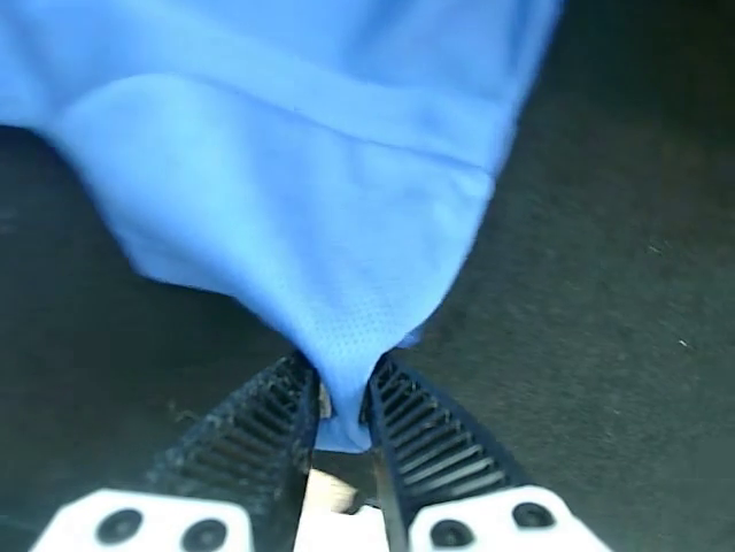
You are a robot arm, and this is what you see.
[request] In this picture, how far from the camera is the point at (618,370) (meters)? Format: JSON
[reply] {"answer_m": 0.20}
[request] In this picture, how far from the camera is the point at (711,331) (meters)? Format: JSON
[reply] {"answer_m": 0.19}
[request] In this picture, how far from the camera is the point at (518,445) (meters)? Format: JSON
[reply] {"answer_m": 0.21}
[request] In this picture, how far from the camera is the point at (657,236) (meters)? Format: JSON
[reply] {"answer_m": 0.18}
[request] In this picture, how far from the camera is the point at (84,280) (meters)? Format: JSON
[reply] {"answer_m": 0.19}
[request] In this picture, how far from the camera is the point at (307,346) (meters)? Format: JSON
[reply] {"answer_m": 0.12}
